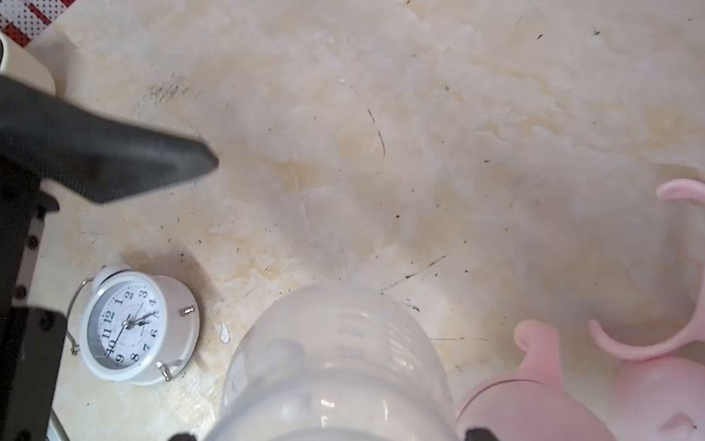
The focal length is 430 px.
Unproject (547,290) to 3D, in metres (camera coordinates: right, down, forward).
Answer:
(0.153, 0.052, 0.349)

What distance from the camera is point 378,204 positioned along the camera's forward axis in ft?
1.257

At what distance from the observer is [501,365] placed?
1.101ft

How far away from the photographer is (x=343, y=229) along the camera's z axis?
38.0 centimetres

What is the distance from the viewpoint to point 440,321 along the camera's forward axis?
0.349 metres

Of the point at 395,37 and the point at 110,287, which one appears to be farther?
the point at 395,37

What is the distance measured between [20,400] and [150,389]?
0.238 m

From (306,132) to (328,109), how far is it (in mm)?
30

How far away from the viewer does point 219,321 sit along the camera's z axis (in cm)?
36.7

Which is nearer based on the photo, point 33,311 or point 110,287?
point 33,311

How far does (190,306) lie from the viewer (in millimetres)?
347

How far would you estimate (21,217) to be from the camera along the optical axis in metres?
0.150

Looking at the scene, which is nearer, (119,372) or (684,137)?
(119,372)

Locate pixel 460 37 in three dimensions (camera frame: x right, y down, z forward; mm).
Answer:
(103, -165, 422)

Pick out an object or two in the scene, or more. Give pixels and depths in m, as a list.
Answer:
- desk [436,49]: 0.421 m
- white clock [137,333]: 0.332 m
- pink cap [676,412]: 0.276 m

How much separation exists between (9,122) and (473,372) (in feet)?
1.051

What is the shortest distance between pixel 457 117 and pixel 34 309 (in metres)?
0.348

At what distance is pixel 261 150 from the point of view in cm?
41.1
